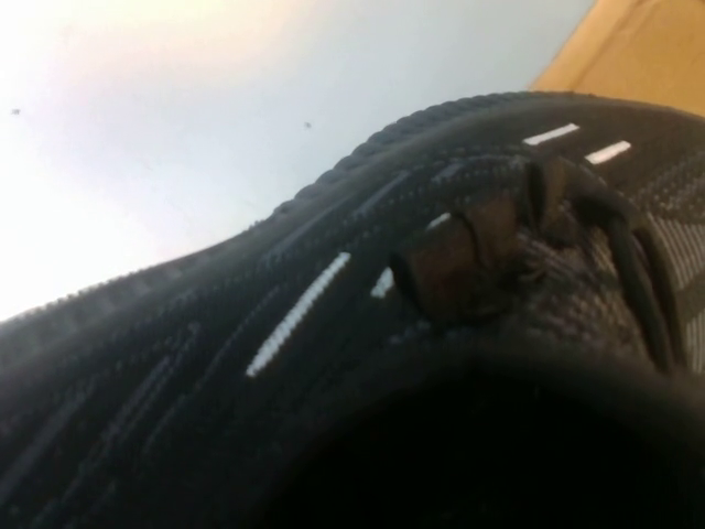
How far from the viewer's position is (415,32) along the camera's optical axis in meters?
0.39

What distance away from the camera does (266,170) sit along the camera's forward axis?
38.6 cm

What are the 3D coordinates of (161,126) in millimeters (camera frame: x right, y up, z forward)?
(-109, 87, 397)

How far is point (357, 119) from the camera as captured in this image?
1.258ft

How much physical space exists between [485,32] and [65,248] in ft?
0.90

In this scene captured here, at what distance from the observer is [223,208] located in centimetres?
38.6

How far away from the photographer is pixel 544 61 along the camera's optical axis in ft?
1.23

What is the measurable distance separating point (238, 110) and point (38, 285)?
157 mm

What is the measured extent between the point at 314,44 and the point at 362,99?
4.5cm

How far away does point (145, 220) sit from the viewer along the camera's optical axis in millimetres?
391

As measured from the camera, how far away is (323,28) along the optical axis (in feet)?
1.29

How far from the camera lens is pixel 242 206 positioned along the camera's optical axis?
38.5cm

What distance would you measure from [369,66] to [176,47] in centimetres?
11.8

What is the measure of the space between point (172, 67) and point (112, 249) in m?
0.12

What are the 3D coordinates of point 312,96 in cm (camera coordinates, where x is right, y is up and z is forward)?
(-1.8, 10.3, 38.9)

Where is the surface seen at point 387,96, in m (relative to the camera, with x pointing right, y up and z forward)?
(0.025, 0.101, 0.383)

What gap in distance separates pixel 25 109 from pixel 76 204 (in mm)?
70

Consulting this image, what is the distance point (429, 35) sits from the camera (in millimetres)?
385
